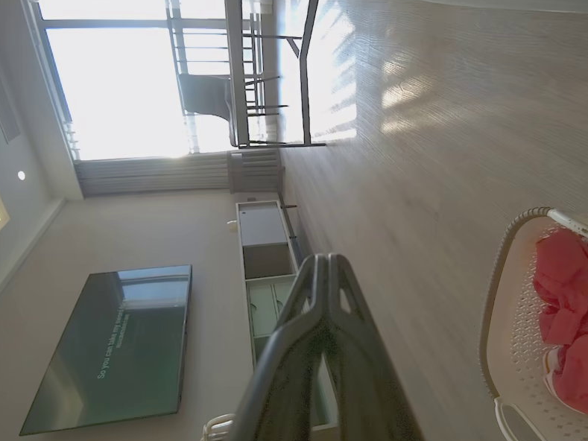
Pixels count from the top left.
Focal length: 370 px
Could you check if the spot at pixel (16, 404) is closer to the camera than 4.4 ft?
a: No
b: Yes
a

Find the real distance, not the image one, between the spot at pixel (570, 336) and the spot at pixel (42, 161).
a: 14.0 ft
b: 7.3 ft
a

Roughly how much farther back than the spot at pixel (570, 336) is the spot at pixel (38, 226)?
a: 4.5 ft
b: 10.1 ft
c: 6.7 ft
d: 15.2 ft
b

Depth to the spot at pixel (42, 161), please.
a: 8.2 ft
b: 11.9 ft
b

So how far away from us is the spot at pixel (84, 22) in this picture?
a: 10.8 ft
b: 2.8 ft
c: 21.2 ft
d: 5.5 ft
a

What is the depth value of the spot at pixel (51, 47)?
a: 11.0 ft
b: 20.3 ft
c: 37.4 ft
a

How far is the spot at pixel (196, 129) from me, looking through this camera?
a: 39.5 ft
b: 7.0 ft
c: 12.5 ft
d: 22.2 ft
c

Taking depth into account, what's the distance between the spot at pixel (16, 404) and the spot at pixel (51, 47)?
a: 9.6 ft
b: 6.5 ft
a

